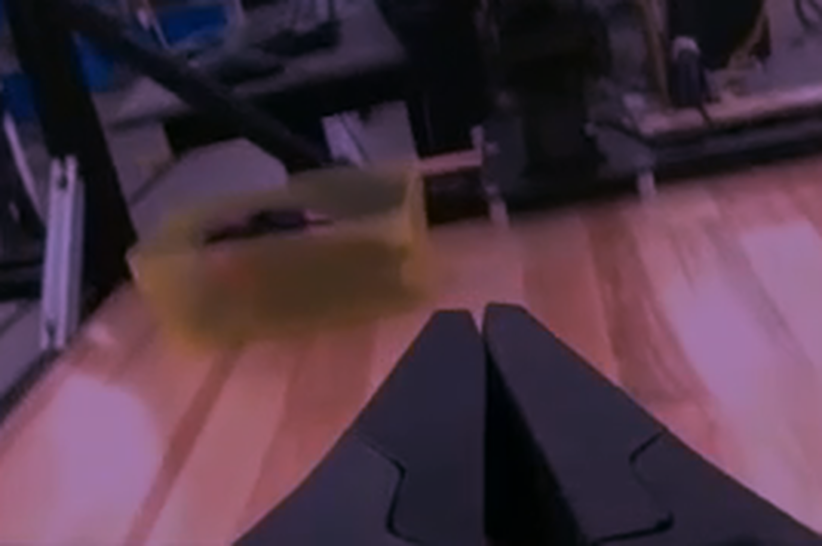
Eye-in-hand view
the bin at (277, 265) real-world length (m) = 0.187
